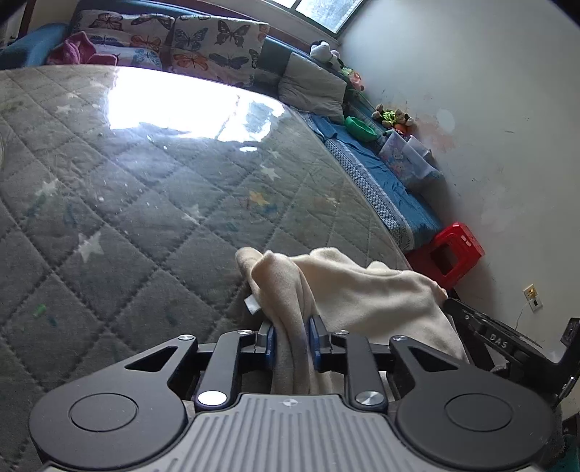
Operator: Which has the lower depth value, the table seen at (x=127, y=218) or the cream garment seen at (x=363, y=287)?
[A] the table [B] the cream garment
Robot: [A] the table
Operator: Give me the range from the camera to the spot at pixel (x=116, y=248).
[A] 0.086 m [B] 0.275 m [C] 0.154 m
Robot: [C] 0.154 m
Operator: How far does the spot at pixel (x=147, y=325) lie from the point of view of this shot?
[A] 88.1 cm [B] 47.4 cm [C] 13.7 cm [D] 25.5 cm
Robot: [C] 13.7 cm
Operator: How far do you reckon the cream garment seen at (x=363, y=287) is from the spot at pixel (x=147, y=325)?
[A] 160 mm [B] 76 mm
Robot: [A] 160 mm
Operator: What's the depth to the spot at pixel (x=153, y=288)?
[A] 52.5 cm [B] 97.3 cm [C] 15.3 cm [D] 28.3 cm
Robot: [C] 15.3 cm
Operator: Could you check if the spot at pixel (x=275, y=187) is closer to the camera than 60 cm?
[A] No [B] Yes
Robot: [B] Yes
